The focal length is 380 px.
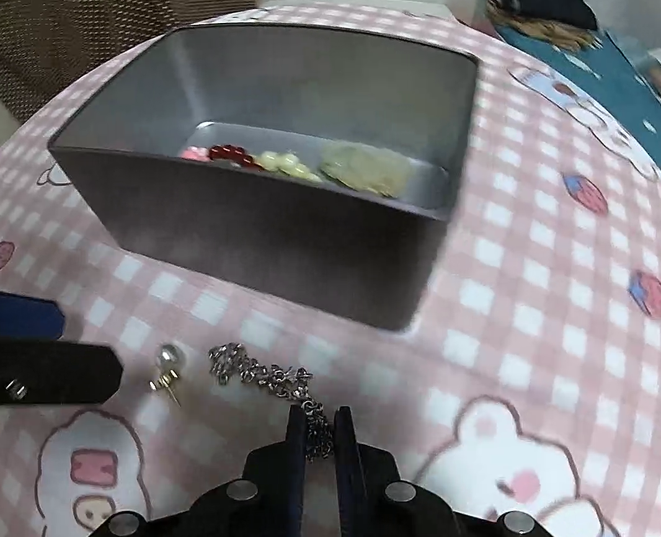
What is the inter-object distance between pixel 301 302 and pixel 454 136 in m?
0.101

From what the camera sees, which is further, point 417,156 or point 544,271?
point 417,156

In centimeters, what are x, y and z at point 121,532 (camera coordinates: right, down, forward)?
(-4.2, 5.1, 5.4)

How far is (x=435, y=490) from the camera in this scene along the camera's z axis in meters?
0.109

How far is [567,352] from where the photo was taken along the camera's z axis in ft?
0.437

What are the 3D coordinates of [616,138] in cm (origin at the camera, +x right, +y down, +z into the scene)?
(20.8, -10.4, 21.2)

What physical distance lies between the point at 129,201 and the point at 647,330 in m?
0.230

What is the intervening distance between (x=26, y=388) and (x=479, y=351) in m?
0.145

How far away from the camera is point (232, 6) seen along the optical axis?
0.724 m

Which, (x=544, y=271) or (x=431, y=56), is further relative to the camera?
(x=544, y=271)

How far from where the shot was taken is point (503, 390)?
0.127 meters

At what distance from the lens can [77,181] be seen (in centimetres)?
12.2

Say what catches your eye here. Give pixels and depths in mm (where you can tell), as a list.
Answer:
- earring (165, 368): 134 mm
- brown dotted bag (100, 0)
- silver chain (255, 374)

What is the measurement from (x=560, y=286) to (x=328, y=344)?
10.7 centimetres

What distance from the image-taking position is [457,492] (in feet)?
0.356

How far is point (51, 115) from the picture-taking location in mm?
246

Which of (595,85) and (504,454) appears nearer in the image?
(504,454)

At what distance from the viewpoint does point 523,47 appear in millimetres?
862
